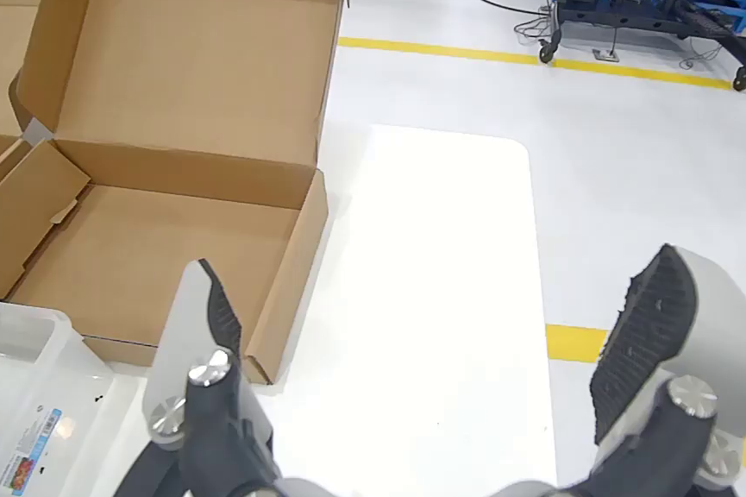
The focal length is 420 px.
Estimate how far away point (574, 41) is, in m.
2.117
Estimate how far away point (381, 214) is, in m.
0.488
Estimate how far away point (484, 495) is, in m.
0.320
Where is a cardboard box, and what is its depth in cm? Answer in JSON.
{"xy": [181, 151], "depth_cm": 43.7}
